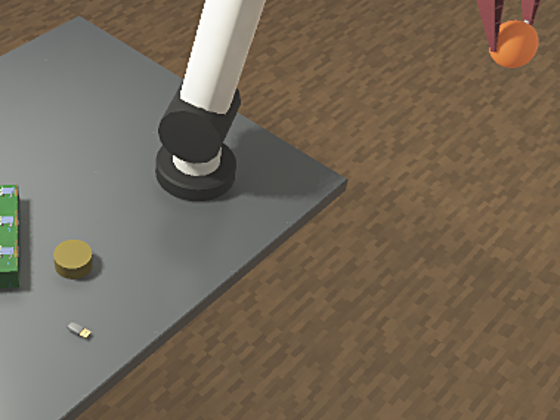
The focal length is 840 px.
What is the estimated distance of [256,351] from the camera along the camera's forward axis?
228.0cm

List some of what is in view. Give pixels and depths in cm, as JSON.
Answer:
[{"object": "box", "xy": [3, 237], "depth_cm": 122.9}, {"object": "cap", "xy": [73, 259], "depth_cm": 123.6}]

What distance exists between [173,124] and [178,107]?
0.029 metres

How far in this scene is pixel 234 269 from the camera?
1.300 meters

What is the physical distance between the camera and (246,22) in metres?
1.170

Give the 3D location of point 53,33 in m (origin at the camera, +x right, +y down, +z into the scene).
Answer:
(-0.458, -0.360, 1.669)

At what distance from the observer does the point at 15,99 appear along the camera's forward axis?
4.958ft

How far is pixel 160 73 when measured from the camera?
1.619m

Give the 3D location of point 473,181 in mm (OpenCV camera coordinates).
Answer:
(628, -95, 2875)

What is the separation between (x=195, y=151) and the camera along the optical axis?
4.333 feet

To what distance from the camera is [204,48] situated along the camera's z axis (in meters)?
1.208

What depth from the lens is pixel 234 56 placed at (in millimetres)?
1213
